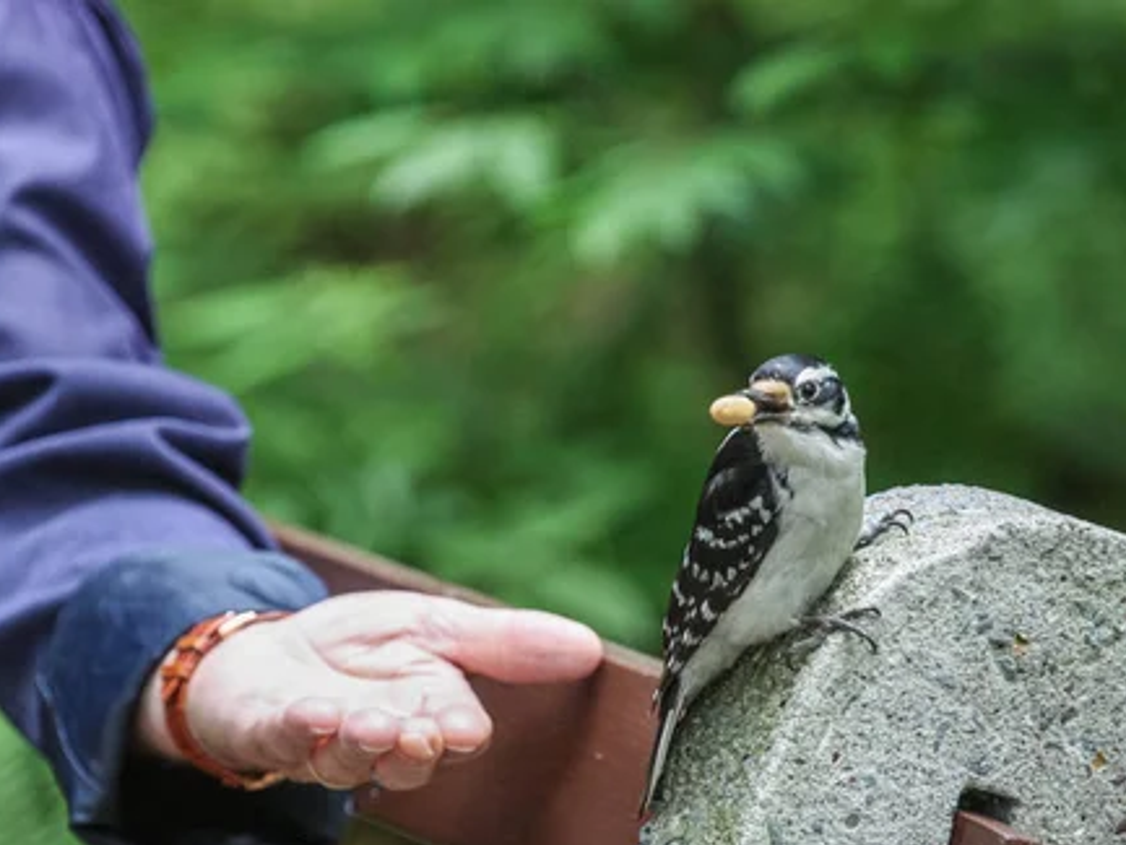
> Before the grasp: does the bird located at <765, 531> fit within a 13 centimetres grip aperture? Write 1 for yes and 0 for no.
1
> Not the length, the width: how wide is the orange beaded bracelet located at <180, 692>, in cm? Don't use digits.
six centimetres
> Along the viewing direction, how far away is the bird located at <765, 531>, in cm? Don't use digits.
one hundred twenty centimetres
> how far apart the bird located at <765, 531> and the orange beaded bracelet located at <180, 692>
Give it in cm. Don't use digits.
twenty-four centimetres
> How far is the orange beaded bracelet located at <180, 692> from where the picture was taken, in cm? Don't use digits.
one hundred twenty-seven centimetres
